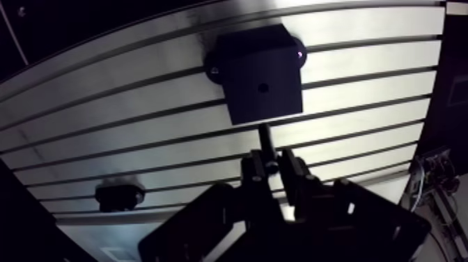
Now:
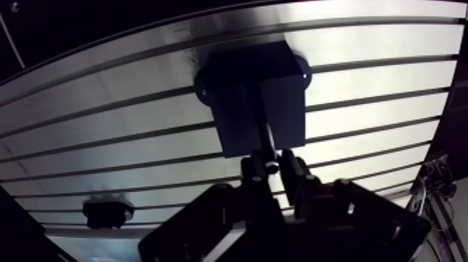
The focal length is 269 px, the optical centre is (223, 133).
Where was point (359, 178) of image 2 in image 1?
[355, 157]
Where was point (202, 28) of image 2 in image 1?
[210, 14]
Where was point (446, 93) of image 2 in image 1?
[434, 72]
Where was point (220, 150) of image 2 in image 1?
[229, 126]
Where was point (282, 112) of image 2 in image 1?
[281, 80]
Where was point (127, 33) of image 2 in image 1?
[143, 20]
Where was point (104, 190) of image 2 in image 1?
[117, 173]
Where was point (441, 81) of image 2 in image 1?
[428, 60]
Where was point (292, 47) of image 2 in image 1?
[288, 30]
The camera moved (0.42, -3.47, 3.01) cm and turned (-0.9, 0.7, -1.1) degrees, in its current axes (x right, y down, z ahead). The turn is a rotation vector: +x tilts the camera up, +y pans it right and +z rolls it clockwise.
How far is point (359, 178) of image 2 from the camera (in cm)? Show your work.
Match in image 1: (355, 157)
Lens distortion: too large to triangulate
Depth by eye ≈ 38.2 cm
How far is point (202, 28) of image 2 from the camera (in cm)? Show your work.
Match in image 1: (210, 14)
Lens distortion: too large to triangulate
Depth by eye ≈ 23.2 cm
